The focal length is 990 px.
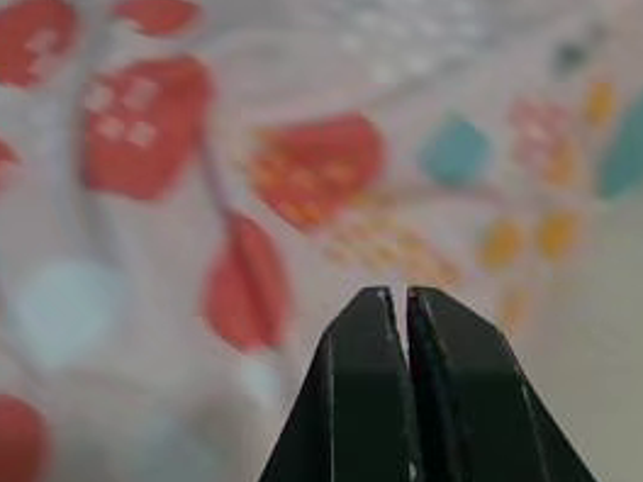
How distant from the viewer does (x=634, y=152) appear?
1.014 feet

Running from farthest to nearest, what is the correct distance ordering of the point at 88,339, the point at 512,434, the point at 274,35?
the point at 274,35, the point at 88,339, the point at 512,434

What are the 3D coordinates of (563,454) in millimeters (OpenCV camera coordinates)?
(20, 17, 81)

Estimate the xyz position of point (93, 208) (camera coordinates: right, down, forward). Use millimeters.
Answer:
(-54, -8, 232)

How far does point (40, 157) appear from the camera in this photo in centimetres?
24.1

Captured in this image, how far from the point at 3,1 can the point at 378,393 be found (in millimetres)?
231

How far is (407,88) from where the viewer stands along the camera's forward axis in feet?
0.837

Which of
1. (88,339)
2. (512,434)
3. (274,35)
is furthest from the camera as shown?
(274,35)

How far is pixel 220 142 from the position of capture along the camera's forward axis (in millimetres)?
241

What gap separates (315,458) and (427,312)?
2.2 centimetres

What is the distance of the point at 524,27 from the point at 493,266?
2.78 inches

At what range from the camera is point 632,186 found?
329 millimetres

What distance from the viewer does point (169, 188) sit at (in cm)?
23.5

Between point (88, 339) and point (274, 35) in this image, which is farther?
point (274, 35)

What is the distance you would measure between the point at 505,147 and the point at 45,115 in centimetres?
11.8

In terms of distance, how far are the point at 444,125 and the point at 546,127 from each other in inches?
1.19

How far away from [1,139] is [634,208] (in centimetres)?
20.7

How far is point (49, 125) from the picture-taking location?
9.71 inches

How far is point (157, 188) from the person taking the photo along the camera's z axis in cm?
23.5

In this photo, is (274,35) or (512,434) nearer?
(512,434)

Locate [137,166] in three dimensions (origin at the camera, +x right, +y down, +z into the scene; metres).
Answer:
(-0.045, -0.018, 0.238)

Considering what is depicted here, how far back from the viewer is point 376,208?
23.9 centimetres
